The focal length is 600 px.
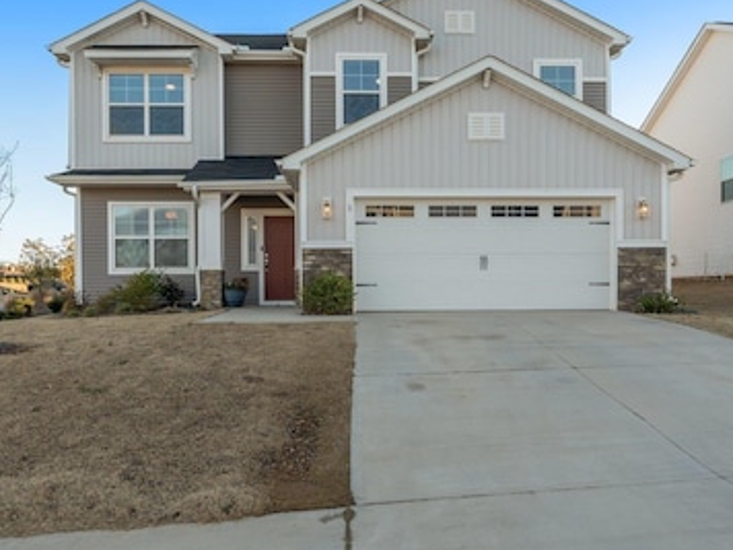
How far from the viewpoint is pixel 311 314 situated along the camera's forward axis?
11.6 m

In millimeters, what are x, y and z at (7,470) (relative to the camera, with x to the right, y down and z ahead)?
(-2985, 1623, 4898)

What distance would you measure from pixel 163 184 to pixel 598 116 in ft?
31.8

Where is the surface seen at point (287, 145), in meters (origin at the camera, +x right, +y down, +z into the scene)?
(-2.05, -3.33, 15.49)

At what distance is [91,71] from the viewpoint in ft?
48.5

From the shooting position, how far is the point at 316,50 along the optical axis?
14817mm

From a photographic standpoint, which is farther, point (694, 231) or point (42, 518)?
point (694, 231)

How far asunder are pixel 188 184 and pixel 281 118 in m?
3.47

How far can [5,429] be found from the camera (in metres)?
5.67

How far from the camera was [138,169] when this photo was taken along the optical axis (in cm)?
1463

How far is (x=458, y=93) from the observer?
39.5 feet

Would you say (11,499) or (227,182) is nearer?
(11,499)

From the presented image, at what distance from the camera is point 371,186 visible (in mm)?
12015

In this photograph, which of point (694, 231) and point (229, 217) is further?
point (694, 231)

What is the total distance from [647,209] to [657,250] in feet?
2.84

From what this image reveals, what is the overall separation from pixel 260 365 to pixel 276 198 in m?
7.77

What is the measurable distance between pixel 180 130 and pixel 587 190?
9662 mm

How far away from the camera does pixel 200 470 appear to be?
15.8 feet

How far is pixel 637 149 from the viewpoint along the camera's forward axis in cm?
1217

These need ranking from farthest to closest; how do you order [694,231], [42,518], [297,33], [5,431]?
[694,231] > [297,33] > [5,431] > [42,518]

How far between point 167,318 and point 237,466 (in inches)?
286

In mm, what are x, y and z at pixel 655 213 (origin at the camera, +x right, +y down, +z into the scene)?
(5870, -1253, 12263)

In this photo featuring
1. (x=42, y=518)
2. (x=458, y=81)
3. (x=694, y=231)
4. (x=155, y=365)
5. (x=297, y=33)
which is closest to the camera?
(x=42, y=518)
